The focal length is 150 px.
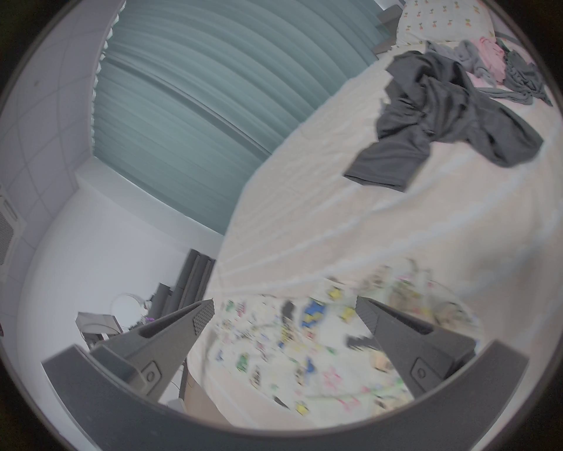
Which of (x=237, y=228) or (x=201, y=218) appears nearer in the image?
(x=237, y=228)

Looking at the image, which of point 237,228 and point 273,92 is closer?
point 237,228

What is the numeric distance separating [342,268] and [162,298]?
2.211m

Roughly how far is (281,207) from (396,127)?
0.394m

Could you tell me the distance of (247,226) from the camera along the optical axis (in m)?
0.732

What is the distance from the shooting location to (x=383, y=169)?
0.213 m

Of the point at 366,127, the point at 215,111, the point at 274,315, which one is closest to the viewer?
the point at 274,315

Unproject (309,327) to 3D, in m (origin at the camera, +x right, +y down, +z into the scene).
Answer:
(0.039, 0.138, 0.181)

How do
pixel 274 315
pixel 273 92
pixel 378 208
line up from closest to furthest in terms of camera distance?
1. pixel 378 208
2. pixel 274 315
3. pixel 273 92

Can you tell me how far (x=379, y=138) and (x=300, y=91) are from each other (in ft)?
3.765

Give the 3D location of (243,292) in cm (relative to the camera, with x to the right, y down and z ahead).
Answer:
(-11.5, 20.4, 43.9)

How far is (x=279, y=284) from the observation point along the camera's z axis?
13.03 inches

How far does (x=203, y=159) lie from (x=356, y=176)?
172.0 centimetres

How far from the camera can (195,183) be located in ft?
5.716

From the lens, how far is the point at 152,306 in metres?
1.347

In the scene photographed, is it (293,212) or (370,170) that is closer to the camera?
(370,170)

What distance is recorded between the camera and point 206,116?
3.718 ft

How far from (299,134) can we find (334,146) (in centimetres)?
52.1

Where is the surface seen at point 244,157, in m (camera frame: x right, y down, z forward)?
(-0.383, -0.707, 1.470)

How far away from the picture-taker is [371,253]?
0.195 m

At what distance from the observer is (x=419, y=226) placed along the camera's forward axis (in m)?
0.154

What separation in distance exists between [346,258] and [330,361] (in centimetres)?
14.8

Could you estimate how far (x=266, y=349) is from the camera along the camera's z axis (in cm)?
23.0
